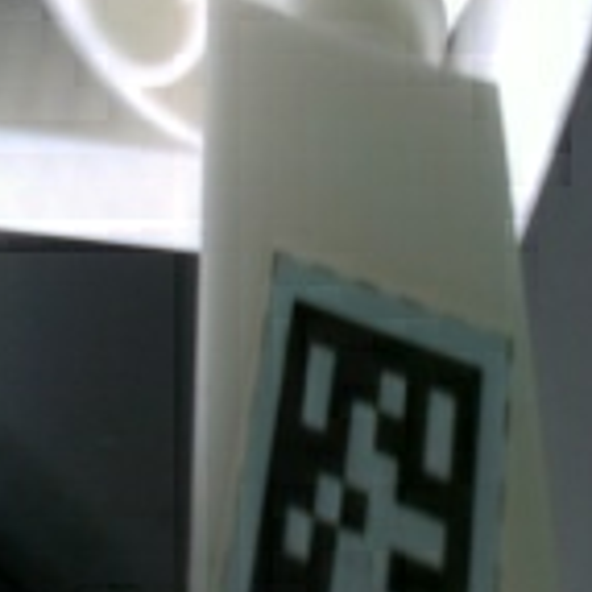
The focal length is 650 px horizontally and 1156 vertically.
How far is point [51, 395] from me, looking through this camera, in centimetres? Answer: I'd estimate 25.3cm.
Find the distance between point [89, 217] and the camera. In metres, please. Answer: Estimated at 0.171m.
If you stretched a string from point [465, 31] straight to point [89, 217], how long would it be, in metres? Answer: Approximately 0.099m.
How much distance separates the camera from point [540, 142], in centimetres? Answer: It's 16.7cm away.
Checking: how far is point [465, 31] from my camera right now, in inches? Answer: Around 6.2in.
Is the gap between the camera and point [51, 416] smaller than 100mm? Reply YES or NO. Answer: NO
